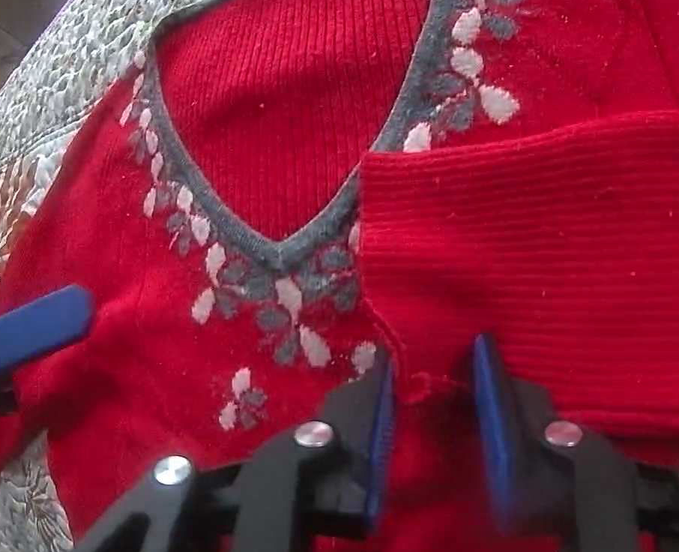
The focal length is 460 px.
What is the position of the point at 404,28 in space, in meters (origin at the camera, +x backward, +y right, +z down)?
(-0.148, 0.021, -0.090)

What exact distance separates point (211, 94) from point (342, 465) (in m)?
0.173

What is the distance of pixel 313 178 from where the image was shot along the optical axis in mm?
164

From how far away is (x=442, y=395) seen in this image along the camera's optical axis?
12.4 cm

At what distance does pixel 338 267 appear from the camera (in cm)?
15.5

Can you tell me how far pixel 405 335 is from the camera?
5.04 inches

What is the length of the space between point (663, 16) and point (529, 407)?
0.126 metres

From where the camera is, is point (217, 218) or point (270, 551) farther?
point (217, 218)

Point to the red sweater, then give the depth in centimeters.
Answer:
(583,61), 11.5 centimeters

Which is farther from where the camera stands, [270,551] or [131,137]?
[131,137]

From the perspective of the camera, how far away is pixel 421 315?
12.8 centimetres

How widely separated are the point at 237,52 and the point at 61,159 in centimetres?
18.1

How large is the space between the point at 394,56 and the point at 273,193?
6.8cm

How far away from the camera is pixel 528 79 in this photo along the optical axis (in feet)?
0.408

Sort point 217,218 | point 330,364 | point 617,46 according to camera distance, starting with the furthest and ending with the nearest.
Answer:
point 217,218 → point 330,364 → point 617,46

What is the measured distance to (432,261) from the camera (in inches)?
5.04

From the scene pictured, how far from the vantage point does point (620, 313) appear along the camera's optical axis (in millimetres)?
101

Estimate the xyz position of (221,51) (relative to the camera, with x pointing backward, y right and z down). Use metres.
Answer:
(-0.194, -0.060, -0.103)
